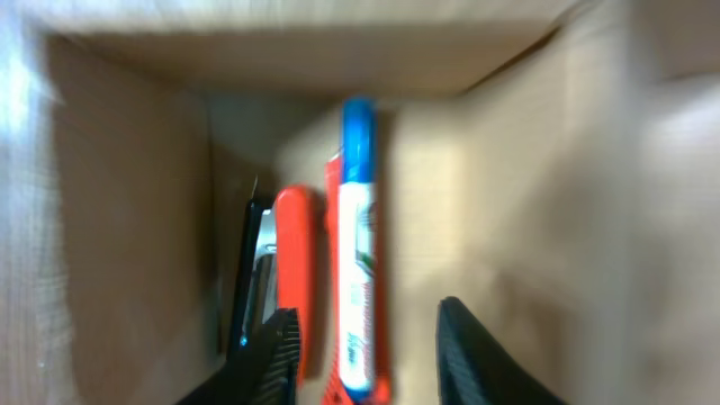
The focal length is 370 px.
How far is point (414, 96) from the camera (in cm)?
18.7
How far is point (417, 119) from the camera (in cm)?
19.4
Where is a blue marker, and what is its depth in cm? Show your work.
Location: (356, 198)
Edge pixels: (339, 250), (374, 250)
Size in pixels = 374 - 339 = 35 px
Real size ≈ 1.7 cm
Depth = focal length × real size / size in pixels = 370 × 1.7 / 35 = 18.0 cm
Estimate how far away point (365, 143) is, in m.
0.174
